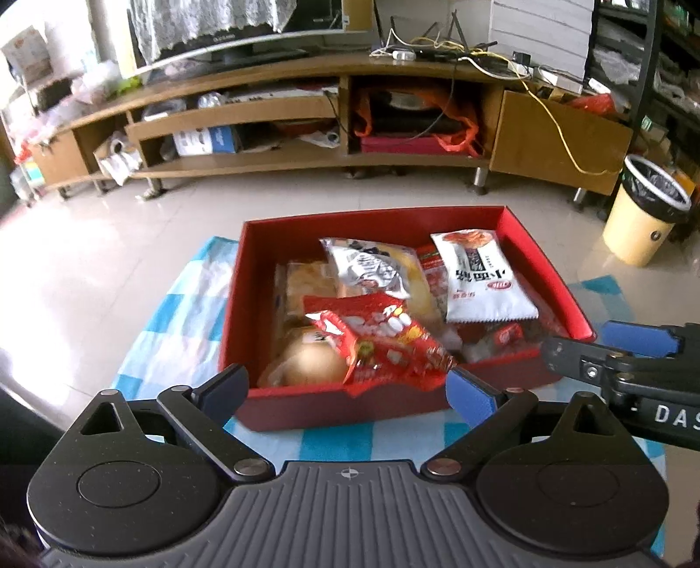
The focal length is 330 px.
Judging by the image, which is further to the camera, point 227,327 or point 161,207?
point 161,207

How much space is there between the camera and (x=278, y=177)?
1.032 metres

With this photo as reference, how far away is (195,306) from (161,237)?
27.45 inches

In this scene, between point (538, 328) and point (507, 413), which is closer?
point (507, 413)

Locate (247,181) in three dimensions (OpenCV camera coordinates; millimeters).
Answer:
(-344, -386, 1029)

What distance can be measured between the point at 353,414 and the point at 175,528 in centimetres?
19.6

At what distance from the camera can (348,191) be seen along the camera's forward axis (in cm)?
95.9

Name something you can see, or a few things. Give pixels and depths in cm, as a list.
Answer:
- red box (565, 297): 24.5 cm
- white packet (481, 280): 25.9 cm

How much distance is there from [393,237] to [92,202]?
1.462m

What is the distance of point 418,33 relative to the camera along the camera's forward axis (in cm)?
83.3

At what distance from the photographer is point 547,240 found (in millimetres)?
809

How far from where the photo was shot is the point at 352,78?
0.730 metres

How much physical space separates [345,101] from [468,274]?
67.9cm

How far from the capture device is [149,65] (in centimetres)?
78.1

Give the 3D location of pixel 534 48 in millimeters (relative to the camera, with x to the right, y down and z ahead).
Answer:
(643, -854, 746)

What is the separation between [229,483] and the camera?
56mm

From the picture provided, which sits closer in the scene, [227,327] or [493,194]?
[227,327]

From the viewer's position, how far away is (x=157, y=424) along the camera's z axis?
0.083m
